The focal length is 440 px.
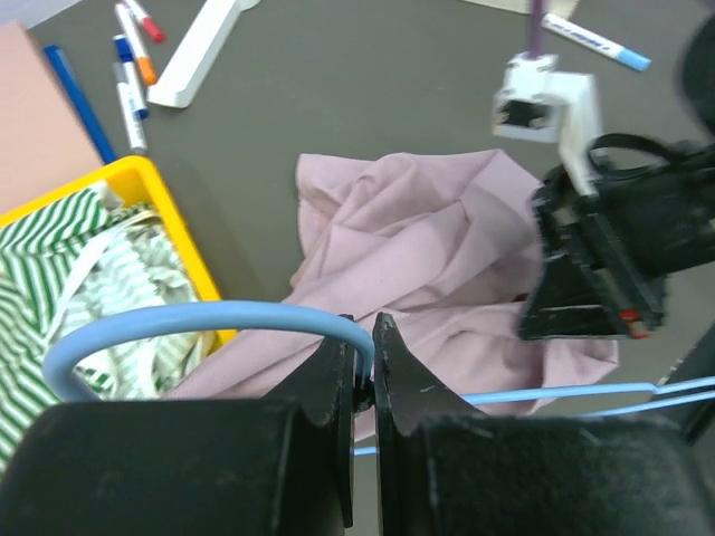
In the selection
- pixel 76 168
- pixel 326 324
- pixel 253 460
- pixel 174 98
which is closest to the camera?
pixel 253 460

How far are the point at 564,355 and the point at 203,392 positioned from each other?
0.851ft

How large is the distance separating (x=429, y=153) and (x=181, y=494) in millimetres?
418

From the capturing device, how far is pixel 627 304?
0.24 metres

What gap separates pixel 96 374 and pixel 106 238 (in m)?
0.10

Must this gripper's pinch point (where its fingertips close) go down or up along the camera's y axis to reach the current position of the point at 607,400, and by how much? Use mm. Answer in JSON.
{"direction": "down", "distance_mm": 83}

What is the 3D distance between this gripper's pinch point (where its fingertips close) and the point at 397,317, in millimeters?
165

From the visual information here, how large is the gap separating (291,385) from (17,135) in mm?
463

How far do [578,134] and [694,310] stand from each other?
0.811ft

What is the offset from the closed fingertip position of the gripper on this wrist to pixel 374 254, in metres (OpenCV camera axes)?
(0.007, -0.030, 0.164)

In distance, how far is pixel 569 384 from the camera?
1.057 ft

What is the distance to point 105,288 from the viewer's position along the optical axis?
31.5 centimetres

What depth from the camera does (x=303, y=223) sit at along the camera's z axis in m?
0.39

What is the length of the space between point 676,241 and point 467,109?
273 millimetres

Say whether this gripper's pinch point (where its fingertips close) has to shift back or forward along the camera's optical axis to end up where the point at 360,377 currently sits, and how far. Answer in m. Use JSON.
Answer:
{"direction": "back", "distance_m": 0.058}

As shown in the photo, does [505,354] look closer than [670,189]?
No

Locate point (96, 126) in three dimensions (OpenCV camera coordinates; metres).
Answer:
(-0.267, -0.142, 0.433)

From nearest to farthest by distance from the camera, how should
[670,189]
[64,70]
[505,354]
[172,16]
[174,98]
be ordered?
[670,189]
[505,354]
[174,98]
[64,70]
[172,16]

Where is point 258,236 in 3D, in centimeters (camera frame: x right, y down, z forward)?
(-9.4, -2.9, 39.2)

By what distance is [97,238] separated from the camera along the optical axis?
0.32m

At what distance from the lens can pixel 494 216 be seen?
345mm

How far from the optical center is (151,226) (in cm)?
35.3

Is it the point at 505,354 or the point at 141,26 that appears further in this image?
the point at 141,26

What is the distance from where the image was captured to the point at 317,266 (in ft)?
1.06

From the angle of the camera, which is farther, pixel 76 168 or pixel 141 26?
pixel 141 26

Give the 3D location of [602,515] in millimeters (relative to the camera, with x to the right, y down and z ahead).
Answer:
(16, 17, 29)

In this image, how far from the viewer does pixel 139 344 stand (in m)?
0.32
